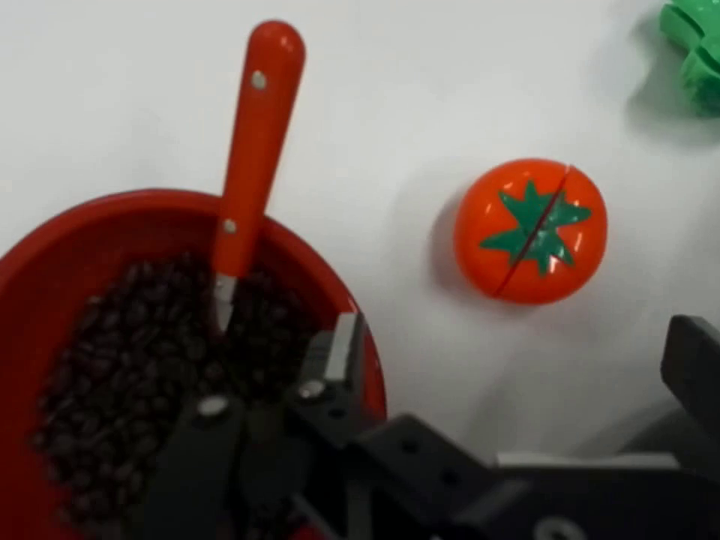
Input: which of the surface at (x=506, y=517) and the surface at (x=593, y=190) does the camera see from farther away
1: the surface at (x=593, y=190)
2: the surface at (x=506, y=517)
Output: 1
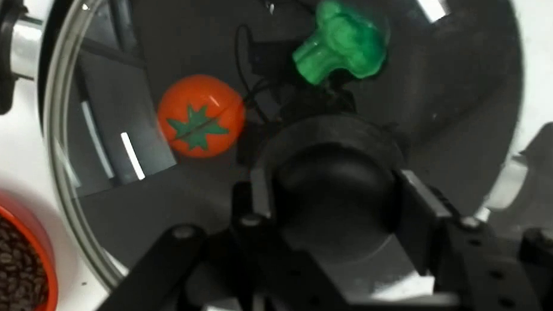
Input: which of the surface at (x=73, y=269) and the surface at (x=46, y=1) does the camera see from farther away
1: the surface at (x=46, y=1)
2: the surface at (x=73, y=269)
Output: 2
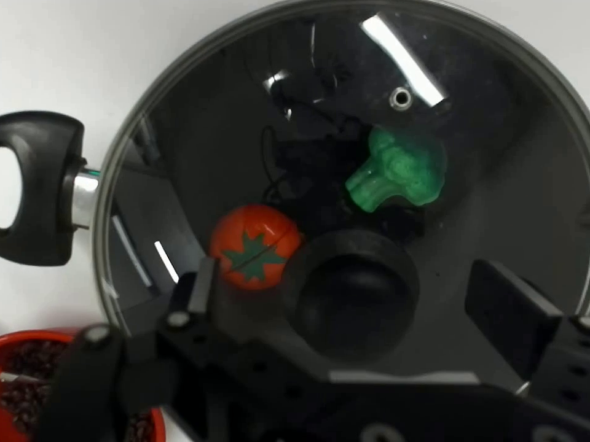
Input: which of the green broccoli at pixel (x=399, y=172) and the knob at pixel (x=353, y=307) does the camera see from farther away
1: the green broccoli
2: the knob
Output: 1
